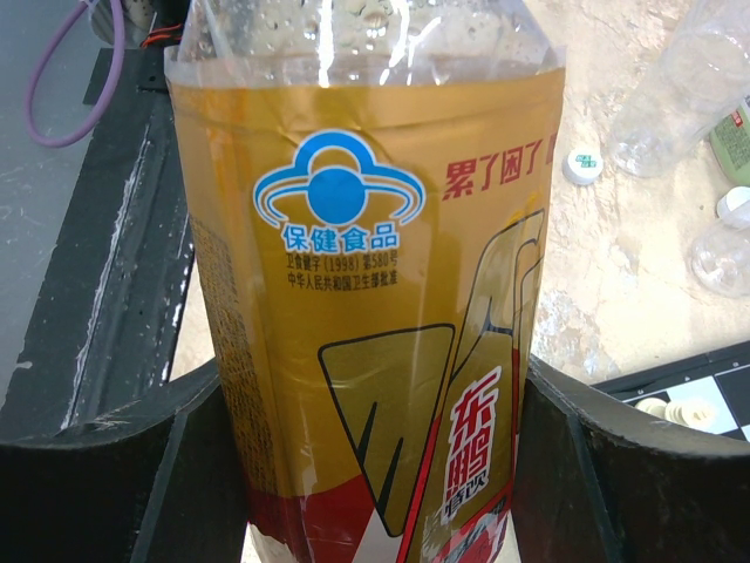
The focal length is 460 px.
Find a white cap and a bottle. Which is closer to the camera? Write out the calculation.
White cap: at (584, 163), depth ≈ 38.1 cm
Bottle: at (696, 82), depth ≈ 29.5 cm
Depths: 29.5 < 38.1
Closer: bottle
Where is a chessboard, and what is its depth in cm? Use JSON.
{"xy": [715, 375], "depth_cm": 31.3}
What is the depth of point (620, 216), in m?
0.377
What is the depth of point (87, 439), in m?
0.065
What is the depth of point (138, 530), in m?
0.068
